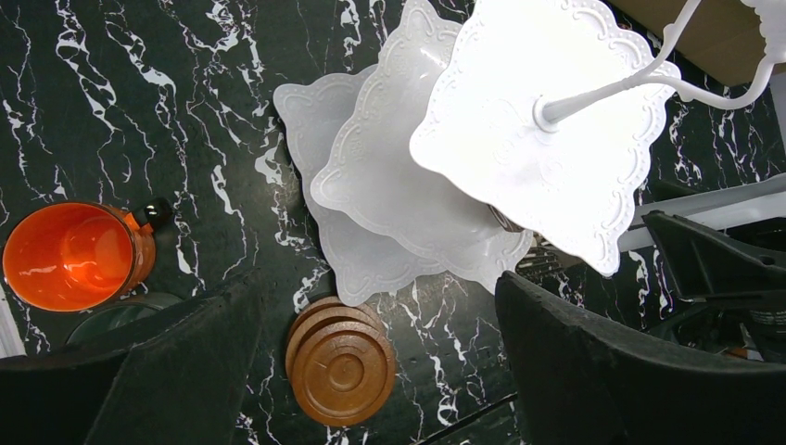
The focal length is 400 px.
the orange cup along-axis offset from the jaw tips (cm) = 14.0
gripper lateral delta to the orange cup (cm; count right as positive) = -28.2
